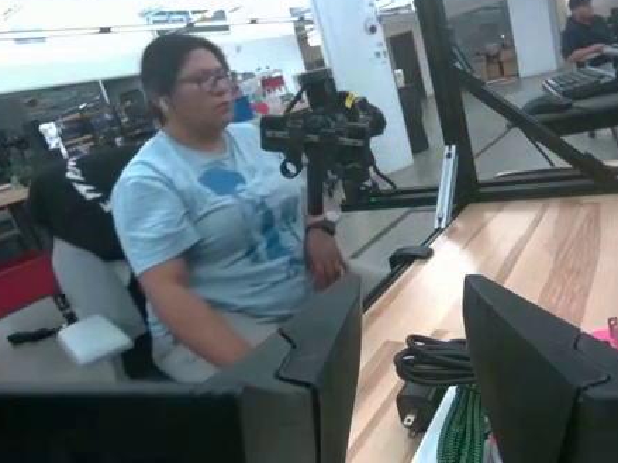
Q: lateral offset of the plug at <420, 398> from the end effector's fingertips. Give it in m.
A: 0.025m right.
Q: would 0.4m of forward travel leave the gripper short of the plug at <420, 398>
Return a boolean.
A: False
Q: Robot, how far up or down in your own frame do you need to shift to line up with the plug at <420, 398>? Give it in m.
A: 0.185m down.
